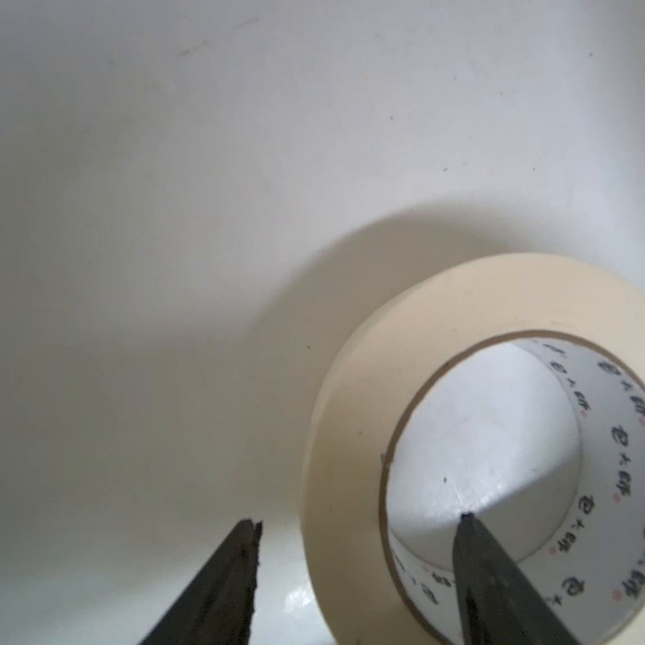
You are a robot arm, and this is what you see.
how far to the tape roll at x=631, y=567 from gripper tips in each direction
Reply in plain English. Estimate: 7.4 centimetres to the right, 1.5 centimetres down and 0.3 centimetres forward.
